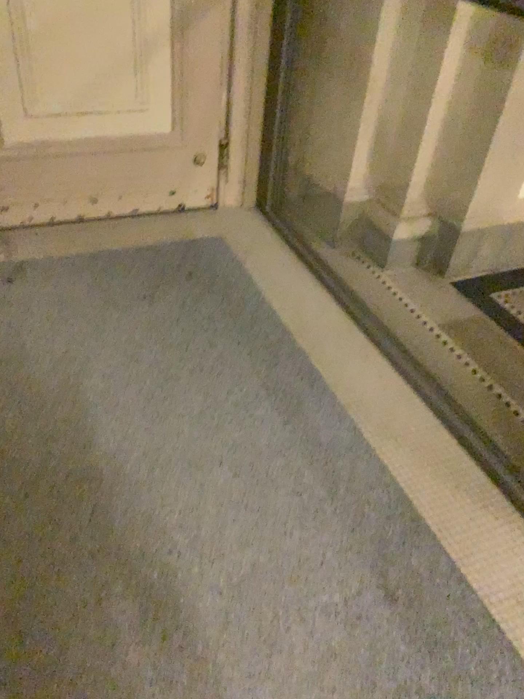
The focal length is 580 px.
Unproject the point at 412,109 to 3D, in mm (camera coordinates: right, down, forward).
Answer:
(625, -963, 2393)

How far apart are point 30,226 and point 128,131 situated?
608mm

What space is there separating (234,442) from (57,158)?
152 cm

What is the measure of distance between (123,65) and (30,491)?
1.72m

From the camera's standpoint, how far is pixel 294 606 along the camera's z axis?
4.41 ft

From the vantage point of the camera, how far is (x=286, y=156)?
2787 millimetres

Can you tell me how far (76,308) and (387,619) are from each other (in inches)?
59.0

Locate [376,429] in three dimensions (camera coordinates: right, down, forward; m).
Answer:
(0.36, 0.27, 1.82)

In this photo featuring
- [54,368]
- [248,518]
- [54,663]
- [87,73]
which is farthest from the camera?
[87,73]

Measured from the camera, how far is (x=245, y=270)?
2463 mm

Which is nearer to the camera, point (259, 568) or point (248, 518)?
point (259, 568)

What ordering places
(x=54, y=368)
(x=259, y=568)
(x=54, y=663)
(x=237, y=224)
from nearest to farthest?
(x=54, y=663) < (x=259, y=568) < (x=54, y=368) < (x=237, y=224)

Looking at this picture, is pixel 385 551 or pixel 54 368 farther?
pixel 54 368

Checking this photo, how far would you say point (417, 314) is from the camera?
2.30m

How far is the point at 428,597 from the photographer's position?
1.39 metres

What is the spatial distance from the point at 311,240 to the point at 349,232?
0.67 ft

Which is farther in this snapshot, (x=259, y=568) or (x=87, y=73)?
(x=87, y=73)

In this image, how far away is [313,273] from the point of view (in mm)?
2529

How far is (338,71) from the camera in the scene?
8.02 ft

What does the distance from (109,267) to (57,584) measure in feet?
4.54

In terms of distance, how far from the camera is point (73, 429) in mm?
1712

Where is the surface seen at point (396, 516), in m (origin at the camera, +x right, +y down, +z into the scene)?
(0.36, 0.47, 1.56)

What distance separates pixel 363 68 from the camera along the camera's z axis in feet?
7.50
